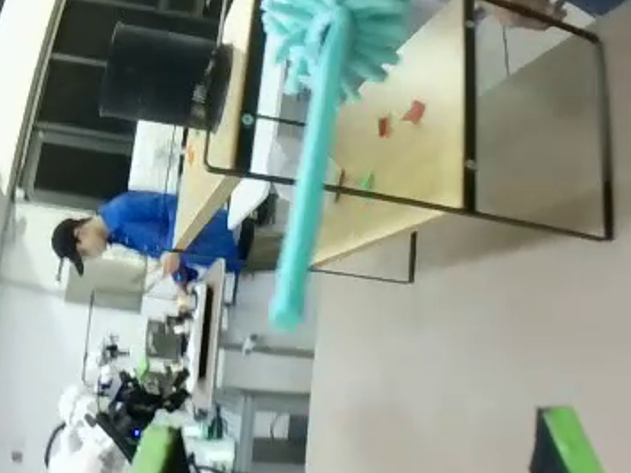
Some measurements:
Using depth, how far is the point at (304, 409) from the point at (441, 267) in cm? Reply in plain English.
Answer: The real-world distance between the point at (304, 409) and the point at (441, 267) is approximately 188.5 centimeters.
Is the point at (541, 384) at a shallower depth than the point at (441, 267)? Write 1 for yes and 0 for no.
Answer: 1
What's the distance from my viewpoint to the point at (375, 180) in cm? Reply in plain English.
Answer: The distance between the camera and the point at (375, 180) comes out to 64.5 centimeters.
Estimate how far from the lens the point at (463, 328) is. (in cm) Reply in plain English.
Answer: The camera is separated from the point at (463, 328) by 75.3 centimeters.
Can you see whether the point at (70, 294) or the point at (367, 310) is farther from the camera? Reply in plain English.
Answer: Checking the point at (70, 294) against the point at (367, 310), the farther from the camera turns out to be the point at (70, 294).
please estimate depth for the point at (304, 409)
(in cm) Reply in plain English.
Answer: Relative to the camera, the point at (304, 409) sits at a depth of 257.1 centimeters.
